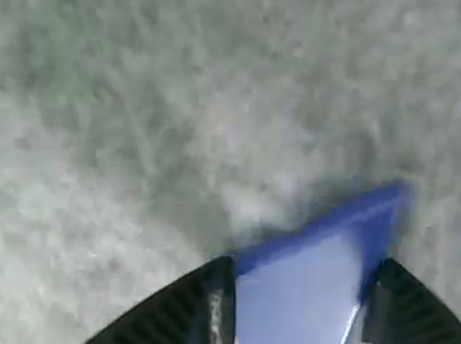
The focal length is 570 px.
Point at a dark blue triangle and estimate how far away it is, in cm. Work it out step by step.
Location: (331, 247)
Opposite edges: (235, 255), (360, 307)
Span in pixels = sqrt((360 - 235)**2 + (307 - 255)**2) = 135 px
Actual span ~ 2.9 cm
Depth = focal length * actual span / span in pixels = 570 * 2.9 / 135 = 12.2 cm
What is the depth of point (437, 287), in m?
0.13
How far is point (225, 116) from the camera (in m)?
0.11
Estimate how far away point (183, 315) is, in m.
0.11
